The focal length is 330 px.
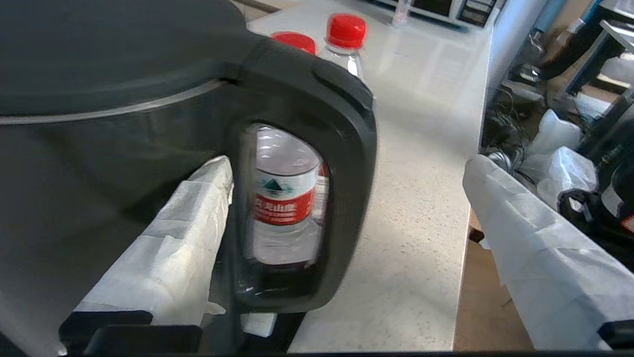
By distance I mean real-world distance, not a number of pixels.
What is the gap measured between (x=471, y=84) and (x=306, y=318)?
2.286ft

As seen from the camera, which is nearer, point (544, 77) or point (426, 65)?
point (426, 65)

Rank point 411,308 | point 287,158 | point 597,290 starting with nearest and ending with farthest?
point 597,290
point 287,158
point 411,308

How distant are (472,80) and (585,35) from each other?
2.223 meters

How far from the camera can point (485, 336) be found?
1.168m

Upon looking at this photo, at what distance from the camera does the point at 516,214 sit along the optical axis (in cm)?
9.5

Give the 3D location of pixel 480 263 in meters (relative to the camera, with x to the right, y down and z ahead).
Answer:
(0.700, 0.364, 1.392)

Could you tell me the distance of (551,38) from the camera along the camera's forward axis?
8.299ft

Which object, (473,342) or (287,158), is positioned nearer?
(287,158)

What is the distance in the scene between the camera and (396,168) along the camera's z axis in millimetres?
491

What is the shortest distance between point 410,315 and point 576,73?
295.0 centimetres

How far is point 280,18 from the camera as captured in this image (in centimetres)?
89.8

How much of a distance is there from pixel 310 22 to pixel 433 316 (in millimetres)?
830

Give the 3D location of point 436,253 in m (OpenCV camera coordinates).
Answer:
(0.139, 0.087, 0.381)

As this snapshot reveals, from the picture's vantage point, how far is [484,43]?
1030mm

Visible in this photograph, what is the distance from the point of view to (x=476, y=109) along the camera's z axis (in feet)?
2.223

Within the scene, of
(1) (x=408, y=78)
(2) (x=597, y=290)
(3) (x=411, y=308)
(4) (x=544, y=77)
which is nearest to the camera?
(2) (x=597, y=290)

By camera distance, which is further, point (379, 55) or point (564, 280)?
point (379, 55)

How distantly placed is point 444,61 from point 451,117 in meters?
0.298

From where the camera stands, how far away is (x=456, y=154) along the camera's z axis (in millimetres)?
545

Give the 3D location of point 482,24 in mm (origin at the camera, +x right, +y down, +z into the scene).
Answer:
(505, -470, 1003)

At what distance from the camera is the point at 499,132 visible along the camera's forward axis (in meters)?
1.512

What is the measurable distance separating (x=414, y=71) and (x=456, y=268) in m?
0.536
